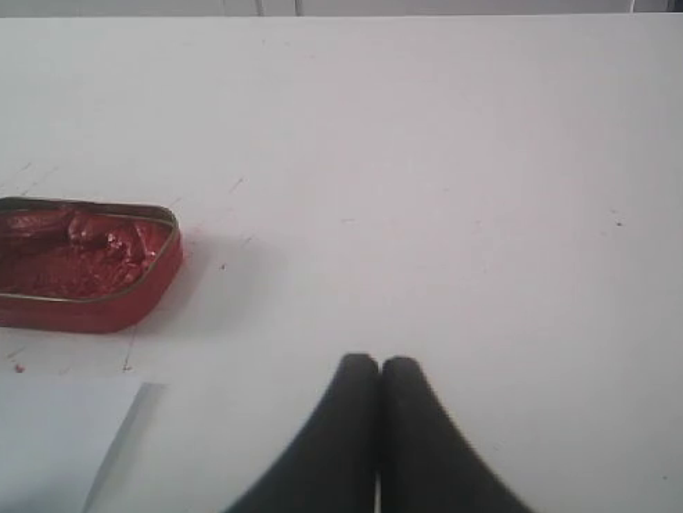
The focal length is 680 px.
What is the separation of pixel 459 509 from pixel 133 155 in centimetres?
46.9

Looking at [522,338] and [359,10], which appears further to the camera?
[359,10]

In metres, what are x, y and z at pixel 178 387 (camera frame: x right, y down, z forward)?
(-0.078, 0.062, 0.335)

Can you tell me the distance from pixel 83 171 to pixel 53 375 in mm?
186

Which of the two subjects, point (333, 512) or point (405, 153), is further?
point (405, 153)

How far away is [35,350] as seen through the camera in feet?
1.195

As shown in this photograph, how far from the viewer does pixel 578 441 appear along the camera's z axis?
0.945 ft

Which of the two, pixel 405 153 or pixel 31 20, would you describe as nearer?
pixel 405 153

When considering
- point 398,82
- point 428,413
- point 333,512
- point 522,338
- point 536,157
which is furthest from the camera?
point 398,82

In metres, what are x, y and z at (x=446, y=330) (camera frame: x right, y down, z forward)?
(0.053, 0.037, 0.343)

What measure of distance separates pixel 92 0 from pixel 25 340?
60.5cm

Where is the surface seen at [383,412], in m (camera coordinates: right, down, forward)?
(0.006, 0.022, 0.096)

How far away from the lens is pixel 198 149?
0.504m

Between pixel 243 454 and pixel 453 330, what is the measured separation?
4.60 inches

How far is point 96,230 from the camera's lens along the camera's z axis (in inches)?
15.83

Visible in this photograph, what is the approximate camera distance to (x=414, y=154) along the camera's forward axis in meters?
0.474

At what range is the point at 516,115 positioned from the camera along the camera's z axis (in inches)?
19.95

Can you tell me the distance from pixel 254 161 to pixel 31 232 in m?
0.151

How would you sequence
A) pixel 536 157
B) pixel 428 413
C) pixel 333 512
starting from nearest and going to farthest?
pixel 333 512 → pixel 428 413 → pixel 536 157

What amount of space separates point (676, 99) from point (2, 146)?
1.665 ft

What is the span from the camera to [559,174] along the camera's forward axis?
17.42 inches

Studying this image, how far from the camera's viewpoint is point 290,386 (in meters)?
0.327

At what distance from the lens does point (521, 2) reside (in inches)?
29.84
